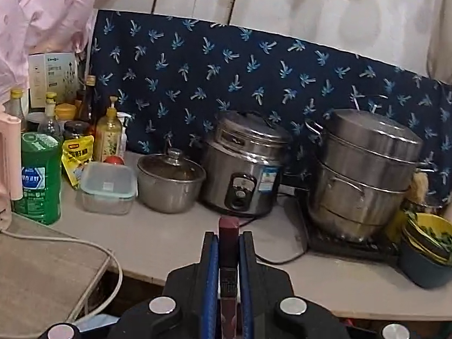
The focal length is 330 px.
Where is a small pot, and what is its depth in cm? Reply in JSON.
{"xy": [168, 180], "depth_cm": 83.5}
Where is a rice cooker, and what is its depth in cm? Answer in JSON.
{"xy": [246, 148], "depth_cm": 87.3}
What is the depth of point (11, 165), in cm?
49.5
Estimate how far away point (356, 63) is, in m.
1.04
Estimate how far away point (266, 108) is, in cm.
110.8
